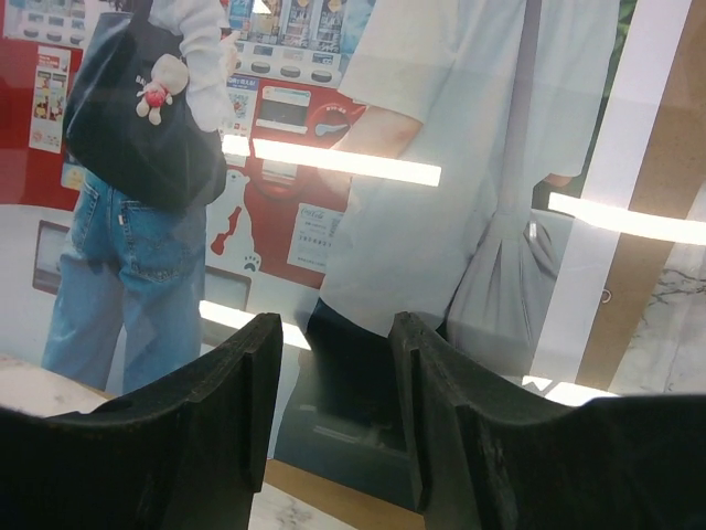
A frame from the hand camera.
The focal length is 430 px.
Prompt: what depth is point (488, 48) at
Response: 13.9 centimetres

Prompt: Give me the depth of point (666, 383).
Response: 13.9 centimetres

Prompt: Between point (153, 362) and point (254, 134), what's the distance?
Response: 10.7 centimetres

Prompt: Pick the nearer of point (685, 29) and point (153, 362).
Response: point (685, 29)

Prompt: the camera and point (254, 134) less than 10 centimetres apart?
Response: nope

